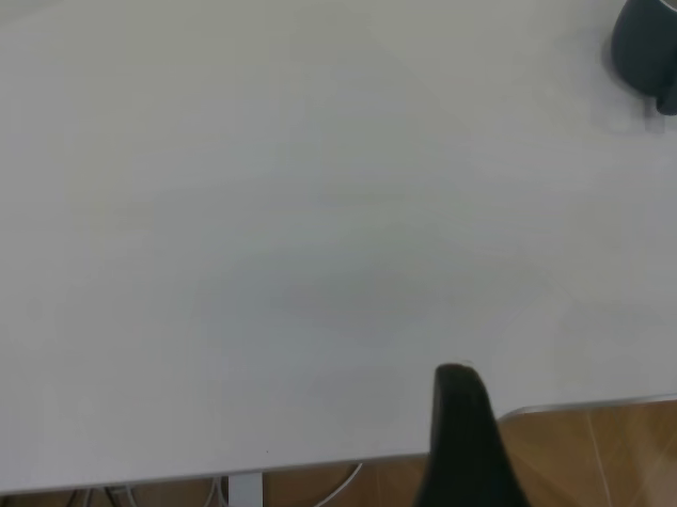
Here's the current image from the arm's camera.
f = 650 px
- range to the surface at (420,302): 47.2 cm.
- farther target (the surface at (332,19), the surface at (238,284)): The surface at (332,19).
- lens-to-surface at (353,177) distance: 52.2 cm.
- measured depth of the surface at (271,184): 52.2 cm.
- distance camera to the surface at (580,95): 55.1 cm.
- lens-to-surface at (241,251) distance: 49.6 cm.
